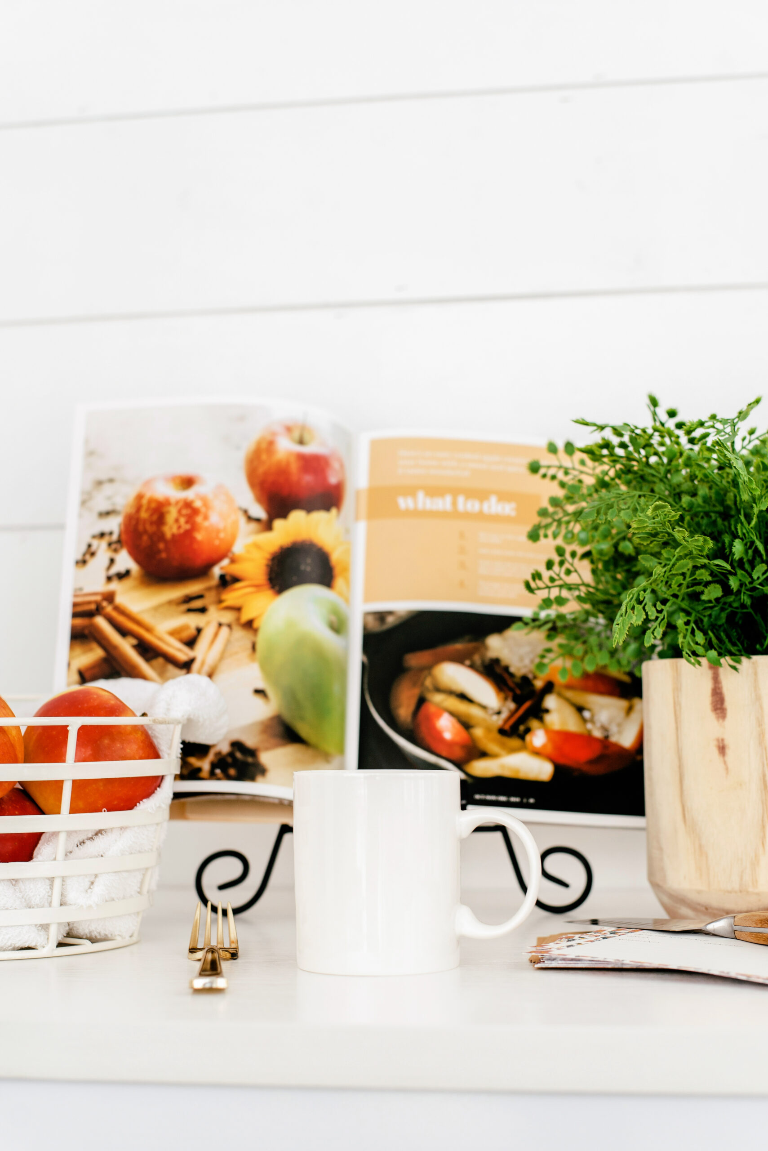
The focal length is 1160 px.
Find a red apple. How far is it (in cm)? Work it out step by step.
Pixel: (89, 753)
Endpoints: (42, 705), (139, 802)
Apparent size = sqrt((139 - 42)^2 + (802 - 705)^2) = 137 px
Physical size ≈ 7.1 cm
Depth = focal length * physical size / apparent size = 1160 * 7.1 / 137 = 60.1 cm
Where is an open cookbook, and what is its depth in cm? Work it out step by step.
Pixel: (334, 602)
Endpoints: (71, 482), (637, 749)
Apparent size = sqrt((637 - 71)^2 + (749 - 482)^2) = 626 px
Physical size ≈ 41.8 cm
Depth = focal length * physical size / apparent size = 1160 * 41.8 / 626 = 77.5 cm
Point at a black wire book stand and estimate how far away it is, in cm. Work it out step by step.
Pixel: (491, 827)
Endpoints: (198, 872), (591, 872)
Apparent size = 591 - 198 = 393 px
Physical size ≈ 24.7 cm
Depth = focal length * physical size / apparent size = 1160 * 24.7 / 393 = 72.9 cm
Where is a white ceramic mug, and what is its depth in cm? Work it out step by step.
Pixel: (388, 872)
Endpoints: (293, 835), (521, 922)
Apparent size = sqrt((521 - 293)^2 + (922 - 835)^2) = 244 px
Physical size ≈ 11.5 cm
Depth = focal length * physical size / apparent size = 1160 * 11.5 / 244 = 54.7 cm
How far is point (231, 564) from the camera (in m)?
0.770
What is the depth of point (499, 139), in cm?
89.1
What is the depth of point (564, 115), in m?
0.888
